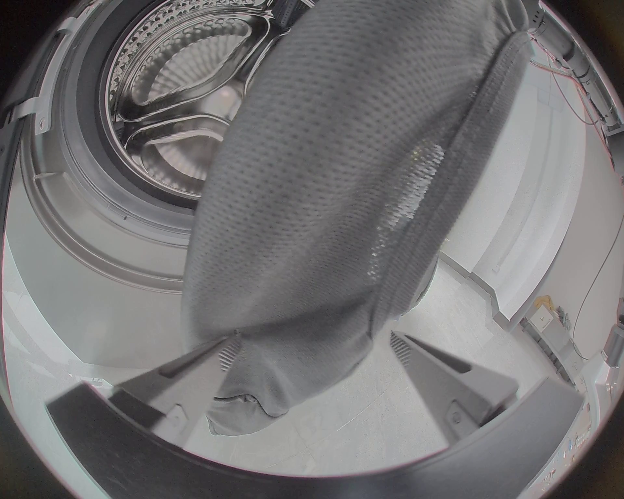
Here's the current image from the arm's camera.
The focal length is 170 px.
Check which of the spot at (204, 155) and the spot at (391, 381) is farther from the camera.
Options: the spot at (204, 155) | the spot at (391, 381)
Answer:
the spot at (391, 381)
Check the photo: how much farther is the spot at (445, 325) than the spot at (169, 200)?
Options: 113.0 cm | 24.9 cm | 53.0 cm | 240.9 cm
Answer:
53.0 cm
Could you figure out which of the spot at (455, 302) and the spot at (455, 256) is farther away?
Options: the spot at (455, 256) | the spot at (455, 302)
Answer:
the spot at (455, 256)
